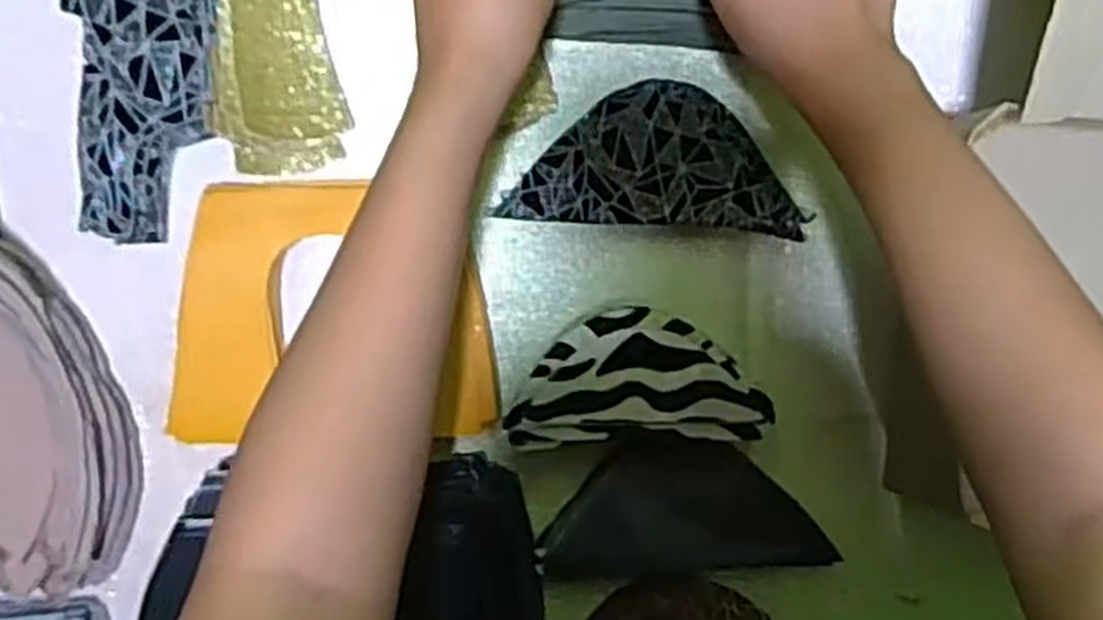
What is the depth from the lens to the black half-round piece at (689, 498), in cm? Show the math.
Edges: (539, 558), (830, 539)
Actual span parallel to the image plane: about 14.9 cm
Span in the image = sqrt((830 - 539)^2 + (558 - 539)^2) = 292 px
Focal length: about 990 px
Distance = focal length * actual span / span in the image = 990 * 14.9 / 292 = 50.5 cm
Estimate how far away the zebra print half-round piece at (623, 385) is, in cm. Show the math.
Edges: (502, 423), (776, 413)
Actual span parallel to the image plane: about 12.7 cm
Span in the image = sqrt((776 - 502)^2 + (423 - 413)^2) = 274 px
Distance = focal length * actual span / span in the image = 990 * 12.7 / 274 = 45.9 cm
